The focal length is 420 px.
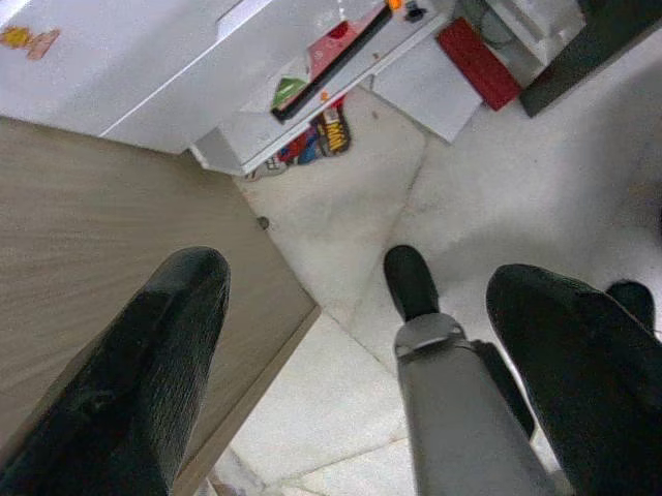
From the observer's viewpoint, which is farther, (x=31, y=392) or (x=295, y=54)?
(x=295, y=54)

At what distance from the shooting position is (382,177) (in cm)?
65.7

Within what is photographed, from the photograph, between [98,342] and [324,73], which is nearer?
[98,342]

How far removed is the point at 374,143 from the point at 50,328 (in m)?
0.51

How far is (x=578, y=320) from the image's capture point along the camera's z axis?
0.07 metres

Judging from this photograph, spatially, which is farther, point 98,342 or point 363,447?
point 363,447

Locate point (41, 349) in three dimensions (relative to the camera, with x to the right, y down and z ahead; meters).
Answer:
(-0.160, 0.055, 0.232)

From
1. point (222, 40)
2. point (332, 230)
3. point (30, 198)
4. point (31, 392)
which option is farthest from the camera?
point (332, 230)

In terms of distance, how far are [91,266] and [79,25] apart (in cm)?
15.0

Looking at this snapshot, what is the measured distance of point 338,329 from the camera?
680 mm

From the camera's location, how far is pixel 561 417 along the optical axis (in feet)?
0.25

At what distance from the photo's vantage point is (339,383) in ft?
2.26

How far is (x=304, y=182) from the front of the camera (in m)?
0.68

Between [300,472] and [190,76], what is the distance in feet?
2.15

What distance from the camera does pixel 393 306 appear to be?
679 mm

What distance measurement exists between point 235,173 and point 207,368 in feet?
1.68

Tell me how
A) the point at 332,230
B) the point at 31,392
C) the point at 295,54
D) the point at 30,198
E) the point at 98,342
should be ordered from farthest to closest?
1. the point at 332,230
2. the point at 295,54
3. the point at 30,198
4. the point at 31,392
5. the point at 98,342

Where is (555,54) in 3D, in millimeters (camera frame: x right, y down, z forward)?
(287, -252, 542)

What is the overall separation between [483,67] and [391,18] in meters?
0.14

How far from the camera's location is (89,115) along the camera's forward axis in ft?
0.99

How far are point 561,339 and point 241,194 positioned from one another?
0.60 metres

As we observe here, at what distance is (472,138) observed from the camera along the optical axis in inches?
24.67

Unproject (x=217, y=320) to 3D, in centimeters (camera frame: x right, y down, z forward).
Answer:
(-2.7, 1.7, 9.8)
